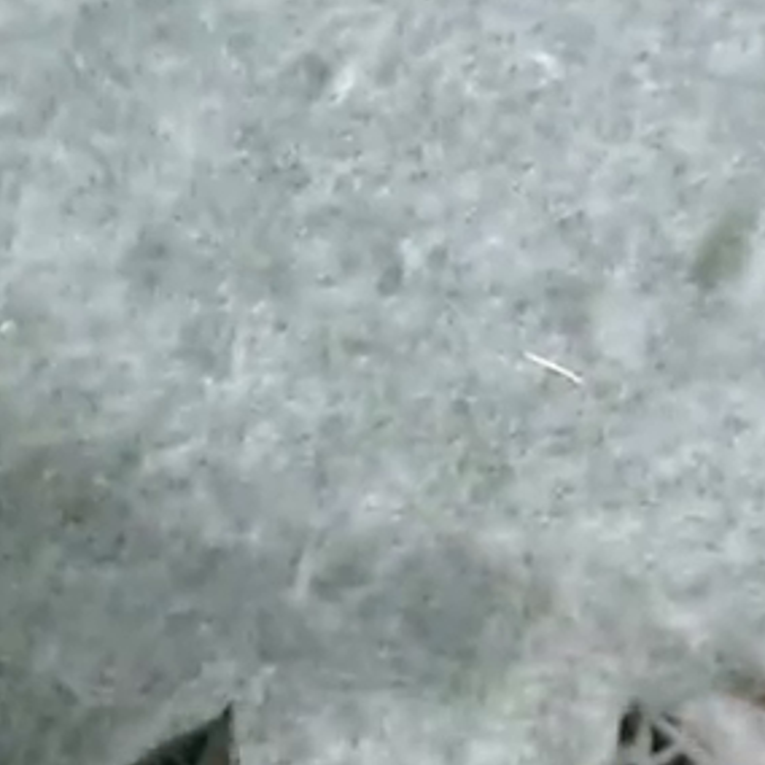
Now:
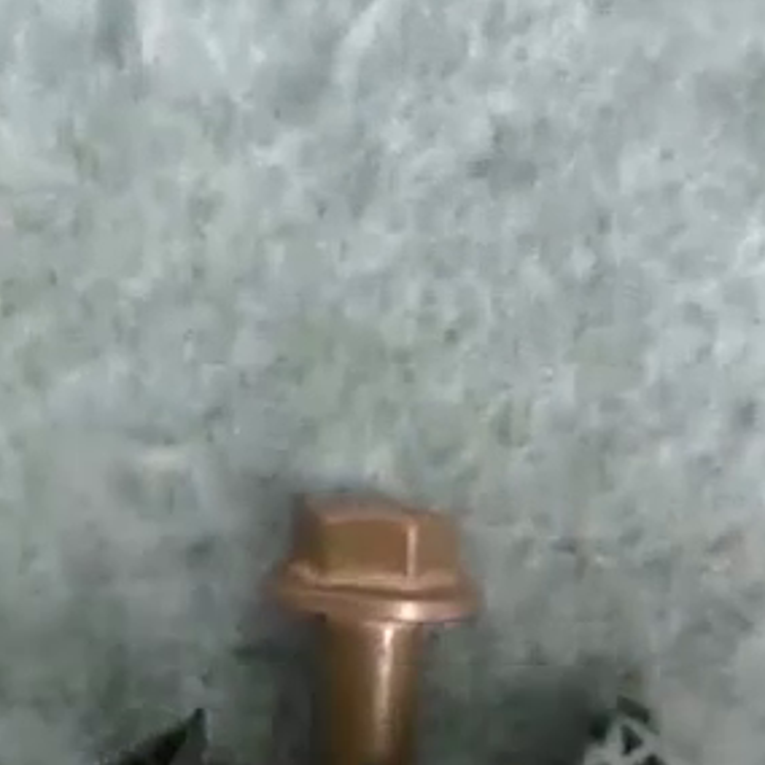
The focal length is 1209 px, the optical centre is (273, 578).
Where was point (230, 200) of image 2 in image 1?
[758, 425]
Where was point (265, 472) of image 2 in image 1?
[726, 649]
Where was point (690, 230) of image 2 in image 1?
out of view
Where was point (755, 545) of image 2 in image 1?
out of view
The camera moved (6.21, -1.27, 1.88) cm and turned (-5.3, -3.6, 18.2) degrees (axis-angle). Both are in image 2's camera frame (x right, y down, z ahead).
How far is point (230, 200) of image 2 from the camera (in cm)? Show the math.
Same point in image 1: (758, 425)
Lens distortion: small
Without the rotation = (758, 425) rotated by (5.3, 3.6, -18.2) degrees = (765, 141)
Parallax in x = 765 - 230 = 535 px
Pixels from centre = 765 - 273 = 492 px
Depth = (focal length · move right - pixels from centre · move ahead) / parallax = (1209 · 6.21 - 492 · 1.88) / 535 = (7507.89 - 924.96) / 535 = 6582.93 / 535 = 12.3 cm
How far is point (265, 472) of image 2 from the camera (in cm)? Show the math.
Same point in image 1: (726, 649)
Lens distortion: small
Without the rotation = (726, 649) rotated by (5.3, 3.6, -18.2) degrees = (797, 378)
Parallax in x = 797 - 265 = 532 px
Pixels from centre = 797 - 273 = 524 px
Depth = (focal length · move right - pixels from centre · move ahead) / parallax = (1209 · 6.21 - 524 · 1.88) / 532 = (7507.89 - 985.12) / 532 = 6522.77 / 532 = 12.3 cm
